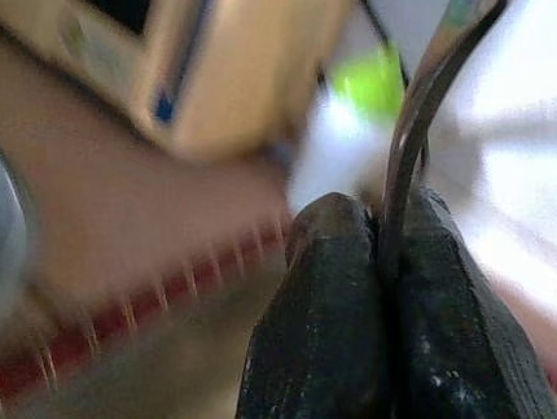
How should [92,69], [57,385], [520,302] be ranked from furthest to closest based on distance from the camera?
[520,302] > [92,69] > [57,385]

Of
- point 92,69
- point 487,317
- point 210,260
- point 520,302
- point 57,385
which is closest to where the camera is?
point 487,317

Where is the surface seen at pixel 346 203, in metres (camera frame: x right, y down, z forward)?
(0.011, -0.001, 0.084)

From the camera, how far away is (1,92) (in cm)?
31.1

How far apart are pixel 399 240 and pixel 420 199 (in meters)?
0.01

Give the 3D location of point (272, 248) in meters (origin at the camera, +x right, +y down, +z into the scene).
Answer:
(-0.003, 0.022, 0.308)

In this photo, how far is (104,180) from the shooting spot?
0.940ft

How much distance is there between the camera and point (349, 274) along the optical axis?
0.07 meters

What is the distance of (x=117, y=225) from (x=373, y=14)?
0.24 m

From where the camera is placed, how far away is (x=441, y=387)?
0.06 meters

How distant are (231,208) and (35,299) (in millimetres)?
124

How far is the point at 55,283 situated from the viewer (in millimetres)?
225

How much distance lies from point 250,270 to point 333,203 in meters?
0.22

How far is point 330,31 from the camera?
0.38 m

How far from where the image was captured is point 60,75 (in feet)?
1.14

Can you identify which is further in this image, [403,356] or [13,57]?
[13,57]

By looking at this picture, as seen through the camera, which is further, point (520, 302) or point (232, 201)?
point (520, 302)

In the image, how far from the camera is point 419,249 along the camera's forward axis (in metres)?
0.07

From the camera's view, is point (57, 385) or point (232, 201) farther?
point (232, 201)

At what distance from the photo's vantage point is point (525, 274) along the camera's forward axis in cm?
37.1

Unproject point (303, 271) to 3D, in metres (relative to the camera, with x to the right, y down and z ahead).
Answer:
(0.003, 0.008, 0.070)

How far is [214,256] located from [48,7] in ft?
0.59

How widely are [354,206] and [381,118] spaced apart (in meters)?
0.23
